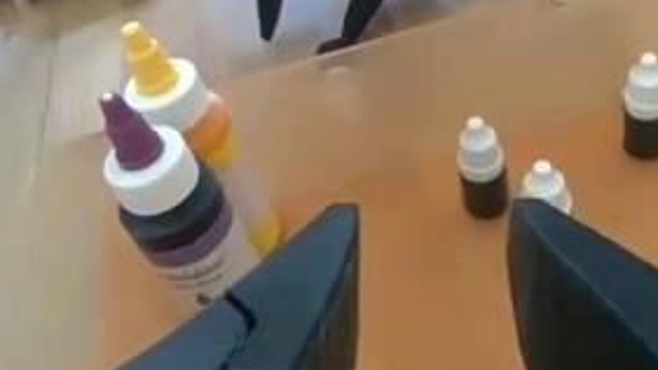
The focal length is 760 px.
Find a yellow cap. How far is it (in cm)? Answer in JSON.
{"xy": [153, 71], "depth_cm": 25.7}
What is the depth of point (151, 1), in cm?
50.5
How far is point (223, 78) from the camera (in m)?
0.43
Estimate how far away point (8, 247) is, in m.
0.37
